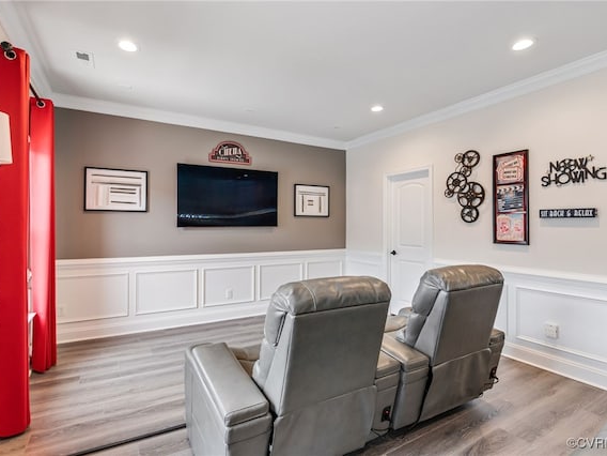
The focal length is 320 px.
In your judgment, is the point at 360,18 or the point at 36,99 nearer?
the point at 360,18

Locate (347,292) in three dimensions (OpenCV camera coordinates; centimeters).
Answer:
(20, 29, 148)

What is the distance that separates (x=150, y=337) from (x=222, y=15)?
11.2ft

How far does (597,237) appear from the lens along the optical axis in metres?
2.88

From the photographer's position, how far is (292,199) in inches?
202

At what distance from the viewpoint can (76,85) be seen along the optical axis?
3.27 metres

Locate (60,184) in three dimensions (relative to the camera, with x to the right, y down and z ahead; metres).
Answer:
(-2.74, -0.49, 3.55)

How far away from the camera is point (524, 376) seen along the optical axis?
2996 mm

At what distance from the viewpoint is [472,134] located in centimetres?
382

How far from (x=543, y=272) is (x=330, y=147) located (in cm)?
346

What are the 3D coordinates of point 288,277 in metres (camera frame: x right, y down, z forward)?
(-0.25, 0.77, 5.05)

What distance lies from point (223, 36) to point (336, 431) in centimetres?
274

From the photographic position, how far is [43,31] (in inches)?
92.8

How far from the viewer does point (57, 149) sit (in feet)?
11.6

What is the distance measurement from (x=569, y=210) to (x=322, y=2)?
9.06 ft

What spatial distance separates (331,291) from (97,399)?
7.33ft

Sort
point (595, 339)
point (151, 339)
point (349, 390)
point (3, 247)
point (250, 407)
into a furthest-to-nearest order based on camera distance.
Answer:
point (151, 339)
point (595, 339)
point (3, 247)
point (349, 390)
point (250, 407)

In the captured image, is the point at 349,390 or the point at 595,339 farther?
the point at 595,339

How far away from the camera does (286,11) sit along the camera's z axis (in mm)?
2177

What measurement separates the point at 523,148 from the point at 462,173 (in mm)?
664

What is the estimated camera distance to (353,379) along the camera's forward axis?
1642mm

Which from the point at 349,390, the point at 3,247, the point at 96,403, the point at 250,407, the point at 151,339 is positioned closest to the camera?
the point at 250,407

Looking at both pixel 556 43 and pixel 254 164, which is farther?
pixel 254 164
